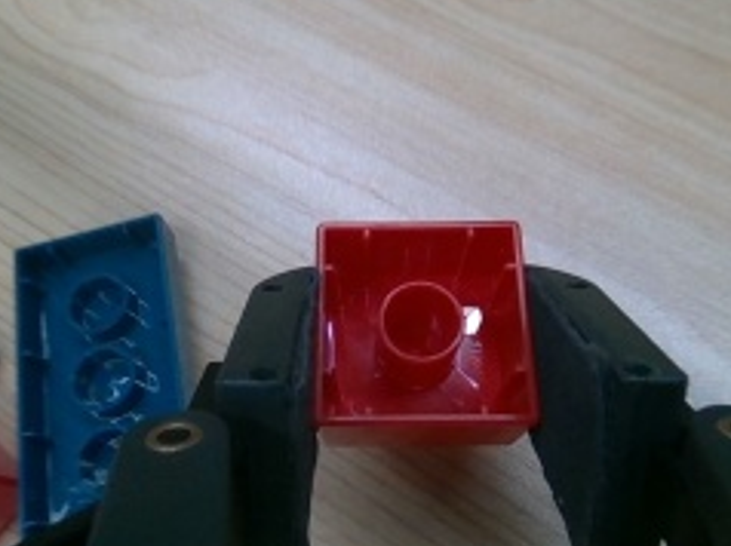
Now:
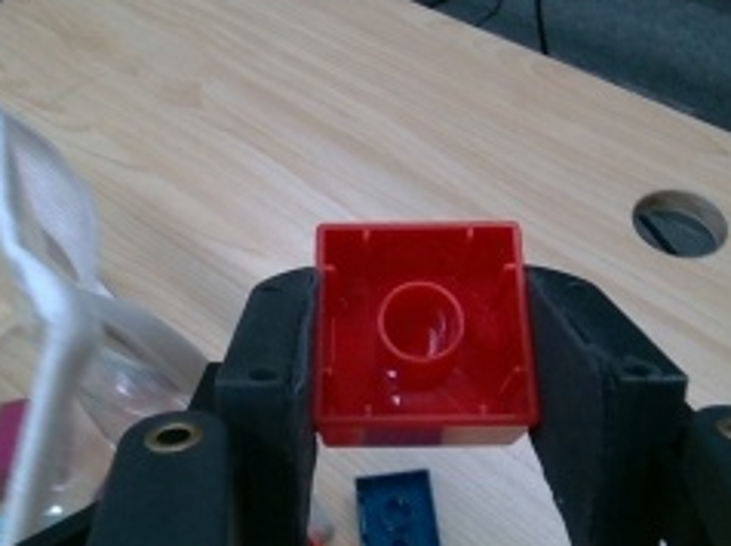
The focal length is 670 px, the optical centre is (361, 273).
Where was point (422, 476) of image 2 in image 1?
[151, 231]
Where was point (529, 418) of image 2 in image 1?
on the gripper
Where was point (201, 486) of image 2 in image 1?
on the gripper
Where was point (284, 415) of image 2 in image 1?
on the gripper
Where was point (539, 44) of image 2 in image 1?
out of view
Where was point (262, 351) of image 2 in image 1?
on the gripper
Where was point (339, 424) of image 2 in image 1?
on the gripper
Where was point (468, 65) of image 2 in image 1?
out of view
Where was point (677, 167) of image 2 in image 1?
out of view
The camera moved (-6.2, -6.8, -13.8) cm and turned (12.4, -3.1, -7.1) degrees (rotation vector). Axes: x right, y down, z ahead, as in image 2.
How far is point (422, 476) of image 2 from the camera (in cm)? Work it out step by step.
Same point in image 1: (151, 231)
Lens distortion: small
Without the rotation = (151, 231) rotated by (-12.4, 3.1, 7.1) degrees = (187, 353)
Disparity in x = 187 − 422 = -235 px
Pixels from centre = 187 − 361 = -174 px
Depth = (focal length × move right − pixels from centre × move ahead) ÷ disparity = (670 × (-6.2) − (-174) × (-13.8)) ÷ (-235) = (-4154 − 2401.2) ÷ (-235) = -6555.2 ÷ (-235) = 27.9 cm
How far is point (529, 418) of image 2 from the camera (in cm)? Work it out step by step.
Same point in image 1: it moves with the camera, so can't triangulate
Estimated depth ≈ 9.0 cm
